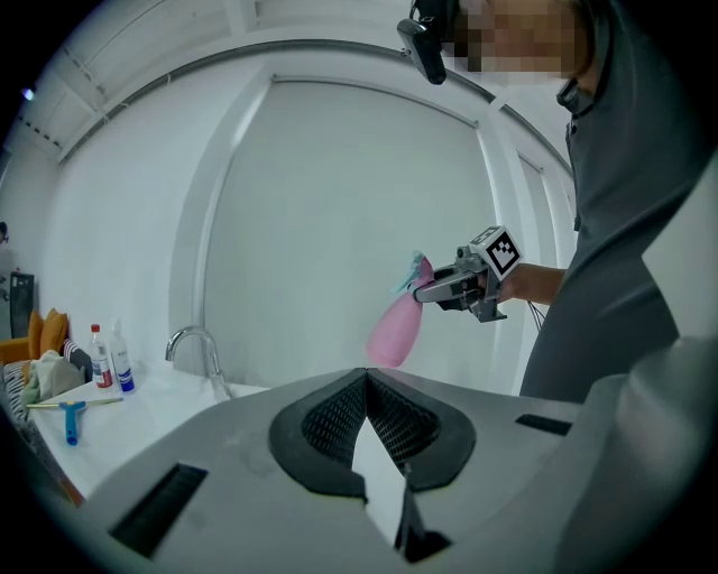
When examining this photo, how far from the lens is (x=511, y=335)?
0.762m

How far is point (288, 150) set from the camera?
2.156ft

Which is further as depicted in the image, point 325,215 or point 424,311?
point 424,311

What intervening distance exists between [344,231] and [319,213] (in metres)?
0.137

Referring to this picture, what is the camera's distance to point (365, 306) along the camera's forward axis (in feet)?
2.349

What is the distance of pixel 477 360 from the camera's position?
0.834 m

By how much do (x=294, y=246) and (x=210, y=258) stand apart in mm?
393

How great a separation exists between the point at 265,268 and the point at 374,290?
467mm

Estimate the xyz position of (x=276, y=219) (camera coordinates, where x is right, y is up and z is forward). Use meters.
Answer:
(-0.355, 0.283, 0.651)

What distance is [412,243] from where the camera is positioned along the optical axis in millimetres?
761

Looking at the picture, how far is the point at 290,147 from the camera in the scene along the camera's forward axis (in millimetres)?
658

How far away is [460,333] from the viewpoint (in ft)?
2.656

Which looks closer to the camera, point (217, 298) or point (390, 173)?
point (217, 298)

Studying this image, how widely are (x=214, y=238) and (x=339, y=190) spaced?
23.61 inches

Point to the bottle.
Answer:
[396, 329]

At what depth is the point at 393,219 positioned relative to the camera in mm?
745

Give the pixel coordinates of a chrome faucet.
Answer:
[214, 362]

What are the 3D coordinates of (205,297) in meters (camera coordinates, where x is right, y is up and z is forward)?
(-0.673, -0.054, 0.588)
